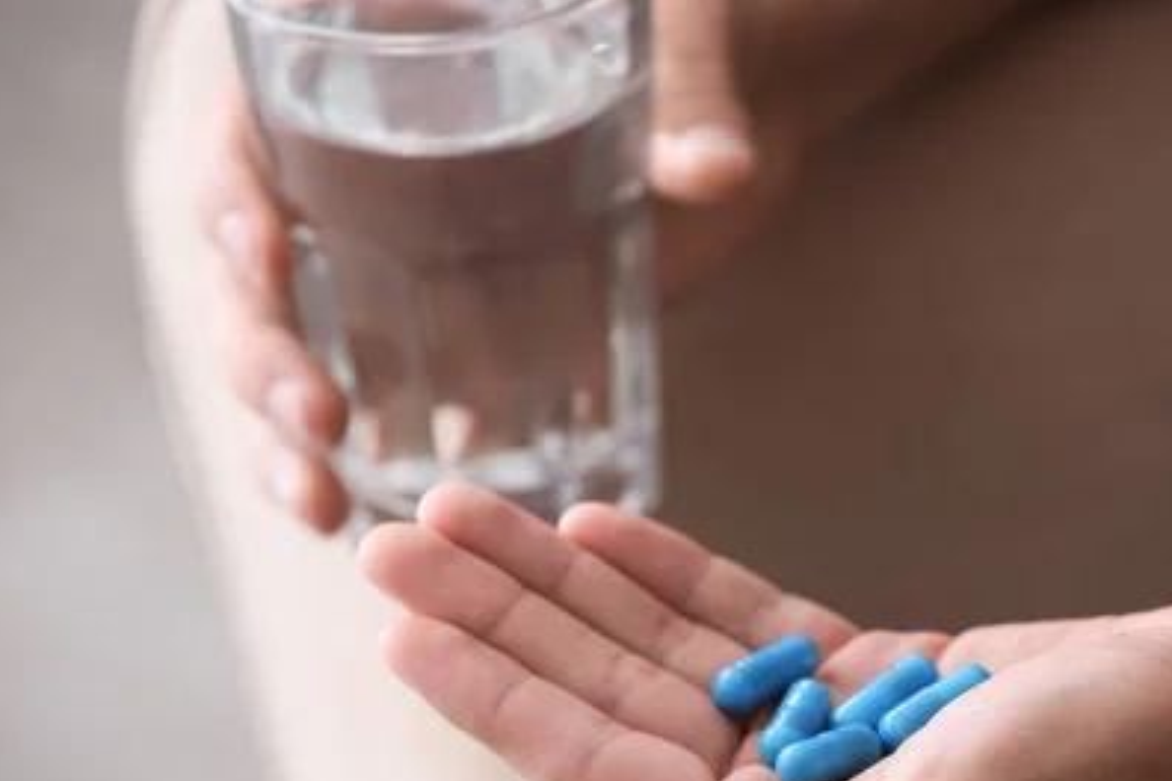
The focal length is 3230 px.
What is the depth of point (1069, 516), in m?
0.74
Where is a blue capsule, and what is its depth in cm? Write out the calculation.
Position in the image: (889, 690)
Edges: (836, 726), (933, 661)
Span in pixels = √((933 − 836)² + (726 − 661)²) = 117 px
Physical span ≈ 2.2 cm
Depth = focal length × physical span ÷ span in pixels = 3230 × 2.2 ÷ 117 = 60.7 cm
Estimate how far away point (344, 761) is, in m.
0.66
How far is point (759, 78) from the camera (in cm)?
70.0
